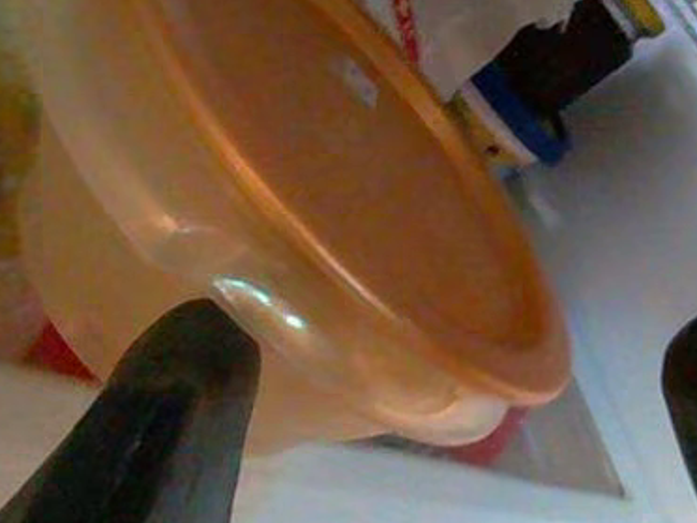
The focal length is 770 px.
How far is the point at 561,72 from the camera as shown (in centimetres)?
38.8

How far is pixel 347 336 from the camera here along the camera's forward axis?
0.334 feet

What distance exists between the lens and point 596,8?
15.25 inches

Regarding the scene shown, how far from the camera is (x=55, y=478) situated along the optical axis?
6.8cm

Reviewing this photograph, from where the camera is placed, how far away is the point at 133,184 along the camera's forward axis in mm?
101

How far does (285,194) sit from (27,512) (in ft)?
0.15

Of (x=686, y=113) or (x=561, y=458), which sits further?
(x=686, y=113)

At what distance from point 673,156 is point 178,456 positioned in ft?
1.22

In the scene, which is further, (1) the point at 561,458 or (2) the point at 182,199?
(1) the point at 561,458

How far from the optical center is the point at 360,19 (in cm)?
22.0

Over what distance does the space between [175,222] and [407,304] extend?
0.03m

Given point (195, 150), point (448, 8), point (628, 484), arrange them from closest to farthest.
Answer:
point (195, 150)
point (448, 8)
point (628, 484)

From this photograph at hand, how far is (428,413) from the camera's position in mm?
115

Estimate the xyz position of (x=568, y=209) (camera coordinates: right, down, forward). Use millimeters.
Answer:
(122, -29, 416)

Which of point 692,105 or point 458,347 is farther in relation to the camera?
point 692,105

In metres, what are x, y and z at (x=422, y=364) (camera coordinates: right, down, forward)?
(0.011, 0.015, 0.108)

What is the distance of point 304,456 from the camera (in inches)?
5.75

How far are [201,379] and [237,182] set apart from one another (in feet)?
0.08

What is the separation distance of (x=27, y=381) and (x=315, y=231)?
0.04m

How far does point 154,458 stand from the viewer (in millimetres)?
70

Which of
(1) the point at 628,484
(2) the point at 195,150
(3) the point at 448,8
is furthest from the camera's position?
(1) the point at 628,484

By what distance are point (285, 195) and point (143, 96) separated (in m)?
0.02

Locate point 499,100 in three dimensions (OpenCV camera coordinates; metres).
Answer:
(0.074, -0.078, 0.373)
